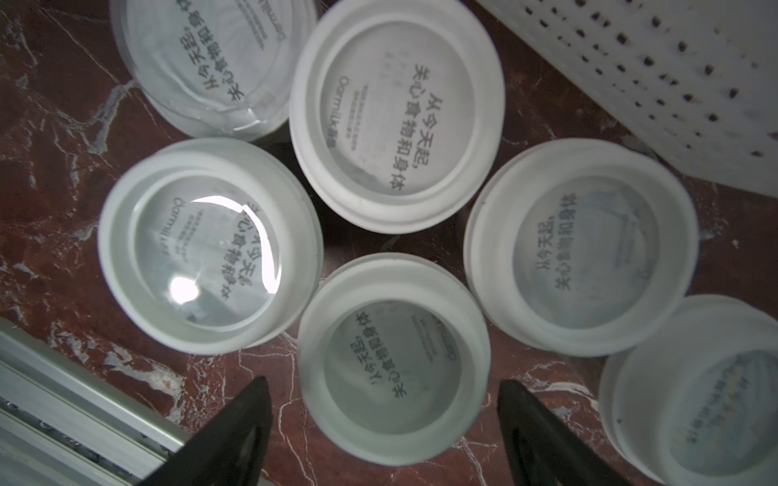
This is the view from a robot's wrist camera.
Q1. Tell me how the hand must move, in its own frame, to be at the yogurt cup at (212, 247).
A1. Left by 0.063 m, up by 0.041 m, forward by 0.025 m

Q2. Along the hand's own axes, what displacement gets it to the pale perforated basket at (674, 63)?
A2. Right by 0.092 m, up by 0.096 m, forward by 0.039 m

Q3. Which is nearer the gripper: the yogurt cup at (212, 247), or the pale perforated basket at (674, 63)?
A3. Nearer: the yogurt cup

